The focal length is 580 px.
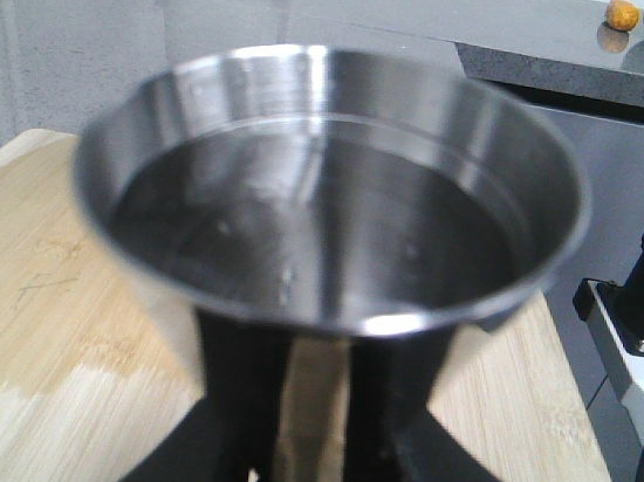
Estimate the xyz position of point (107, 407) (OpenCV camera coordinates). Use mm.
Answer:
(-69, 53, 186)

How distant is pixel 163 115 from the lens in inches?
3.66

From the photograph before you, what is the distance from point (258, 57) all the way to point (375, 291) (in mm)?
49

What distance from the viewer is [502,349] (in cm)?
23.9

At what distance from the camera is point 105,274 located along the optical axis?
238mm

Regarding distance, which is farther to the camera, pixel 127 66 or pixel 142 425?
pixel 127 66

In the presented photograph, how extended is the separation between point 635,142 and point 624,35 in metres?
0.266

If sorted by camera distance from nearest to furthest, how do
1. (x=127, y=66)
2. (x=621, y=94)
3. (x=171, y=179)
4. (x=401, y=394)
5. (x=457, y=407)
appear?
(x=401, y=394) → (x=171, y=179) → (x=457, y=407) → (x=127, y=66) → (x=621, y=94)

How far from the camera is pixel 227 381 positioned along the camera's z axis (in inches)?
2.64

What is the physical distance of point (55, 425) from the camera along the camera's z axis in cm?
17.8

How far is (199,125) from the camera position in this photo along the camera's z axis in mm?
99

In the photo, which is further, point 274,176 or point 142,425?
point 142,425

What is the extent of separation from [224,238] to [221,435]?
0.127ft

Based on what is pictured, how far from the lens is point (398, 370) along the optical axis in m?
0.061

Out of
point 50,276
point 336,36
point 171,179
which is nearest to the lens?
point 171,179

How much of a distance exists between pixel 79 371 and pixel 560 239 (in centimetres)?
16.8

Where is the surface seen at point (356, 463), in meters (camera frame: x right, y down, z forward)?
(0.005, 0.031, 0.081)

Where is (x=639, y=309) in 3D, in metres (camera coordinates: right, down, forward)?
(0.233, 0.050, 0.434)

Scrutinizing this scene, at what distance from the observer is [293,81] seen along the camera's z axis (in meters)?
0.104

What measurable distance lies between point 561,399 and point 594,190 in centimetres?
69.3

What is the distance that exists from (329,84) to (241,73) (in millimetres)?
16

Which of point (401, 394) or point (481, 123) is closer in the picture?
point (401, 394)

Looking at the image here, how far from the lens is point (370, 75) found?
104 mm
